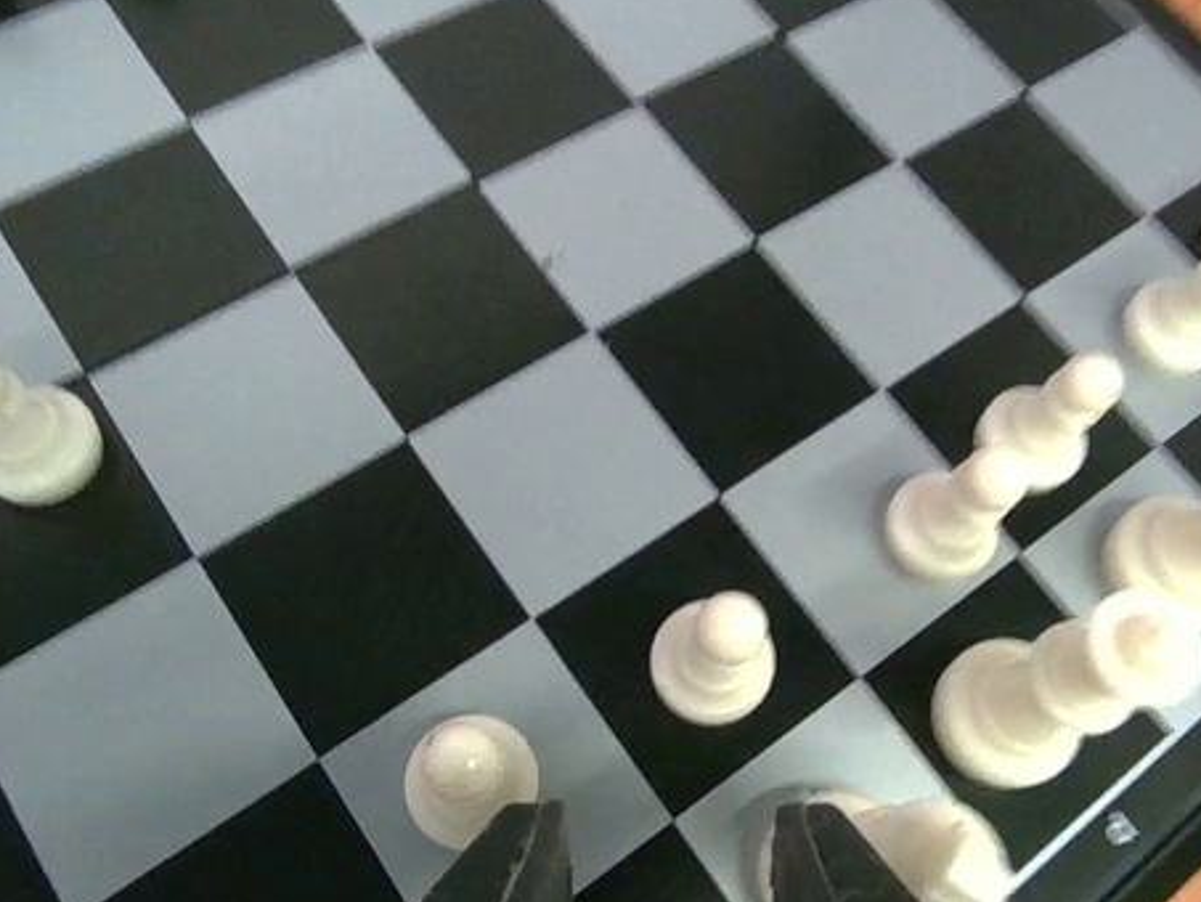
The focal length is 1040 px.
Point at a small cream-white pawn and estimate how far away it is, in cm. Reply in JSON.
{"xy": [30, 436], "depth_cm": 12.9}
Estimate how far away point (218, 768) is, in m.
0.126
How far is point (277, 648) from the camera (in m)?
0.132
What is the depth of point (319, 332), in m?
0.149
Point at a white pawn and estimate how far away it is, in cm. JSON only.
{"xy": [473, 768], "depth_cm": 10.8}
